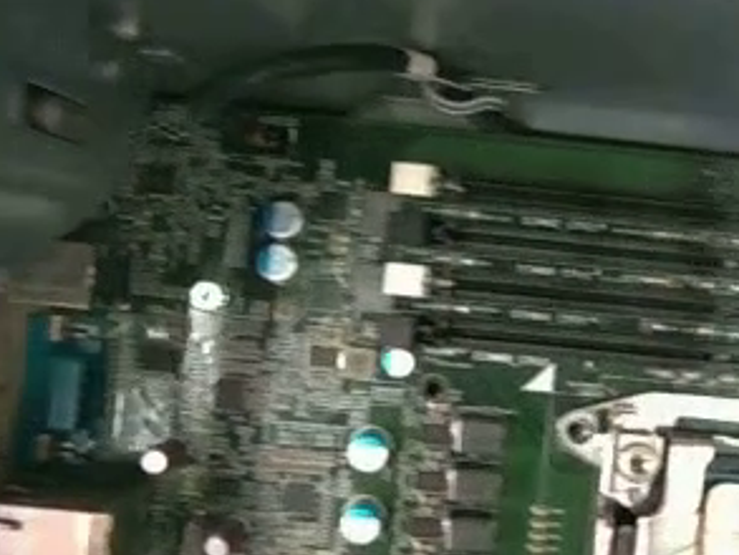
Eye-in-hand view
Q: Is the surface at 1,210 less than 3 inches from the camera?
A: No
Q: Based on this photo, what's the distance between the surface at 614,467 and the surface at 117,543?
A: Approximately 4.0 inches
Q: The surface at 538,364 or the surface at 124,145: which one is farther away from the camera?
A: The surface at 538,364
